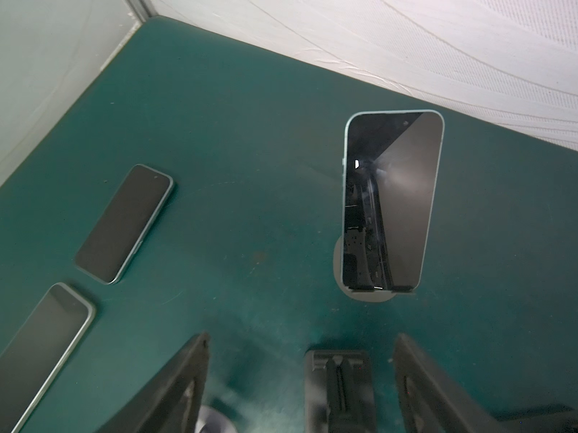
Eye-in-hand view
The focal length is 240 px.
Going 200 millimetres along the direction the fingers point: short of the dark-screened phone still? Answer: no
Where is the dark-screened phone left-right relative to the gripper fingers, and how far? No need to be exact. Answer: right by 75 millimetres
